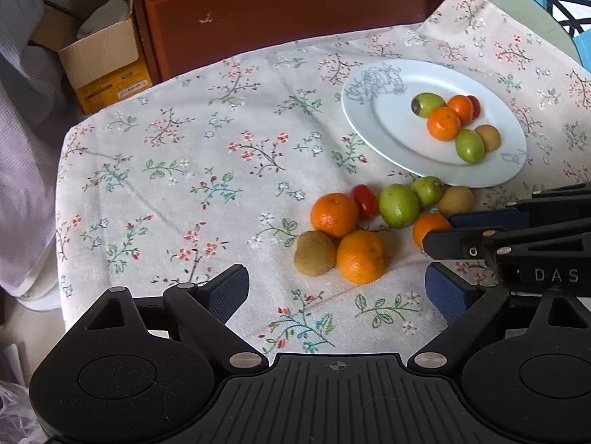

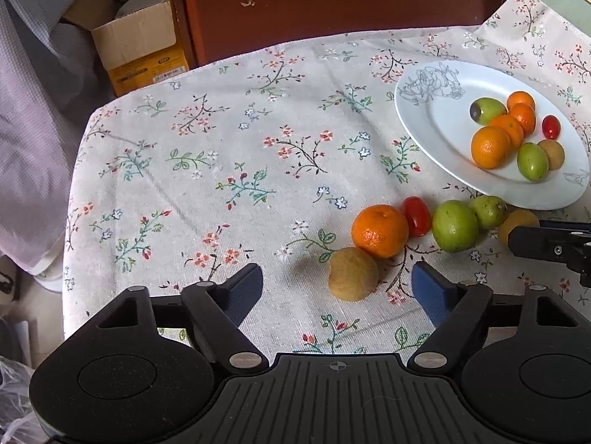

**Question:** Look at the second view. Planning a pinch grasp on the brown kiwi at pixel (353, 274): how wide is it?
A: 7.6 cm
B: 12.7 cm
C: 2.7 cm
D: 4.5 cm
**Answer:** C

